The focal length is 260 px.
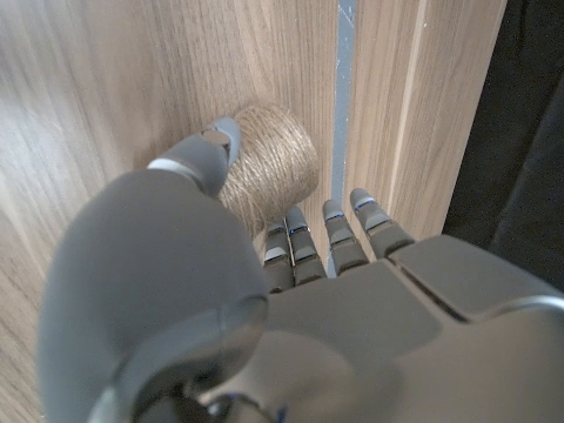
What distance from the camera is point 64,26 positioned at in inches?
5.12

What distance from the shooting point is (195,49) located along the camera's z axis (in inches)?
6.54

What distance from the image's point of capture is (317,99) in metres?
0.23

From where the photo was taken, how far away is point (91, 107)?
14.6 cm

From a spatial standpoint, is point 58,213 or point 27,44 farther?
point 58,213

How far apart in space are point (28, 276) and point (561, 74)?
53.5 cm

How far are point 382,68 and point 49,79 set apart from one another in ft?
0.85

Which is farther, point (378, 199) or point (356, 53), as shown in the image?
point (378, 199)

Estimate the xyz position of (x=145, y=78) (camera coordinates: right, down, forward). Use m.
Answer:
(-0.082, -0.073, 0.156)

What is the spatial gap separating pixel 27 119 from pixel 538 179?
1.671 ft

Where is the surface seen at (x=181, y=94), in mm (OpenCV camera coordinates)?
(-66, -70, 170)

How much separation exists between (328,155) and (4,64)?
0.739 feet

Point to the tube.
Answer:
[270, 165]

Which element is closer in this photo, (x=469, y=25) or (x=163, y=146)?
(x=163, y=146)

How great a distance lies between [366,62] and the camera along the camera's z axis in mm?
247

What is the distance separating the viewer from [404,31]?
0.26m

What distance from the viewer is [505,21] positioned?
35.1 centimetres

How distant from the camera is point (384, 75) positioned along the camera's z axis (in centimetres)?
26.5
